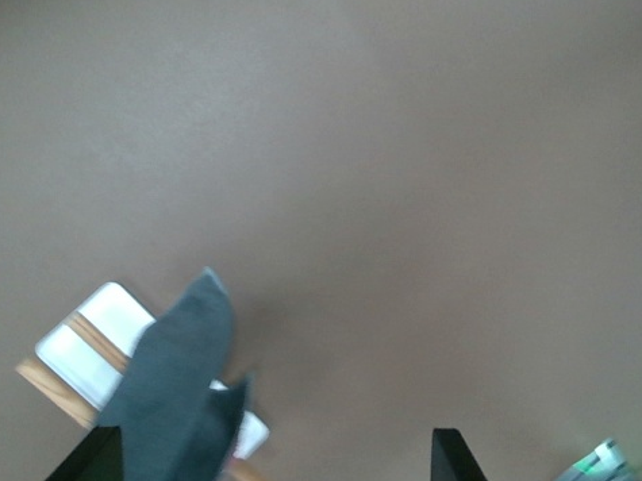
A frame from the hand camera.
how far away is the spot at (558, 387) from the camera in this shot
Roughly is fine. About 27 inches.
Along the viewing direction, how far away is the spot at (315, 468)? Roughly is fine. About 24 inches.
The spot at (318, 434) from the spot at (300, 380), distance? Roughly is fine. About 3 inches.
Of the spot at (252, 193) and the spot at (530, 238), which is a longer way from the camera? The spot at (530, 238).
